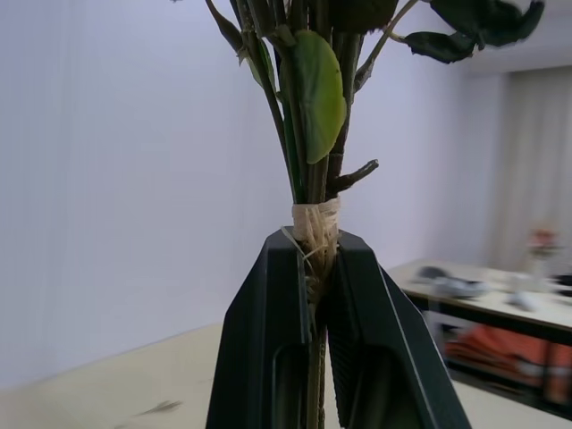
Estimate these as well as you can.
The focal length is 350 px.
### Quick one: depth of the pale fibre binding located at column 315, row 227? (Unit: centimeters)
7.8

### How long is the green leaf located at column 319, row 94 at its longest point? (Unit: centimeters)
2.5

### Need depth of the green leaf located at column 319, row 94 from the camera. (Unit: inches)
3.0

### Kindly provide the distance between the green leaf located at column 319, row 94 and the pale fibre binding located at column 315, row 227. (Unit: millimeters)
29

